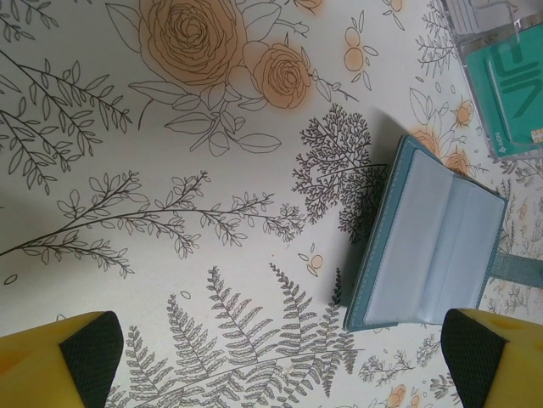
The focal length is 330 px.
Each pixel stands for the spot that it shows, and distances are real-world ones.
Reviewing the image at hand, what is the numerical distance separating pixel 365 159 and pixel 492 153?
0.131 m

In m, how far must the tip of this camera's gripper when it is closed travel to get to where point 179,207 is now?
0.061

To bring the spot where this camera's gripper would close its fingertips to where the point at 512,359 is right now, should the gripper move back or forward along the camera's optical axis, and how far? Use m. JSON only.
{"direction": "back", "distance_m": 0.027}

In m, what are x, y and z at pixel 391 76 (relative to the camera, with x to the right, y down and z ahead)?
(0.063, -0.069, 0.177)

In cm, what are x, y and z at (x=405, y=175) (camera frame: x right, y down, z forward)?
(6.7, -1.5, 16.9)

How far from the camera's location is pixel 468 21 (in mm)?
189

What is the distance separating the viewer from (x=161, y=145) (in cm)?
12.1

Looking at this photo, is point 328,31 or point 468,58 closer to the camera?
point 328,31

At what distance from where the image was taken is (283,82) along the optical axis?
0.470 ft

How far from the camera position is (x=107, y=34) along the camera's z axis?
10.6 centimetres

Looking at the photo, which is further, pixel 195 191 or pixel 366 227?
pixel 366 227

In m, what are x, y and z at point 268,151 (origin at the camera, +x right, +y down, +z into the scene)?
(-0.003, -0.023, 0.145)

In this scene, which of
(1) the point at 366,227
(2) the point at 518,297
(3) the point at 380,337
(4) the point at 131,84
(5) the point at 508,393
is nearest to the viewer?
(5) the point at 508,393

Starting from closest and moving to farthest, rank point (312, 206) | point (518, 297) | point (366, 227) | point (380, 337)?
point (312, 206)
point (366, 227)
point (380, 337)
point (518, 297)

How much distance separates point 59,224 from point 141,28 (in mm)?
71

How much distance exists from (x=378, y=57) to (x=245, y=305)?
141mm

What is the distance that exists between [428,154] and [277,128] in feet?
0.295

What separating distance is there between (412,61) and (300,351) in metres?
0.170

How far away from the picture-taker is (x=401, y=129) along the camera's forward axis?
0.188 metres

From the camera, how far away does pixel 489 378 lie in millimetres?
73

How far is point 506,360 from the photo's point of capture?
68 millimetres

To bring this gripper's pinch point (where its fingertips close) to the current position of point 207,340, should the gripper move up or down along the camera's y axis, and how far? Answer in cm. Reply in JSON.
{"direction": "down", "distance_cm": 2.5}

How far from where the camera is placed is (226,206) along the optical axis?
138 millimetres

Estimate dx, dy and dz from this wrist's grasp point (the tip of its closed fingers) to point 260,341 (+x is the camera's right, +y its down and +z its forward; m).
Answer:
(-0.008, 0.031, 0.065)

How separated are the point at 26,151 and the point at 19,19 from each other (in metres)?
0.038

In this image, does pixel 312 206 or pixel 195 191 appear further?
pixel 312 206

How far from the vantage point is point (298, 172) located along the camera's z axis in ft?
0.507
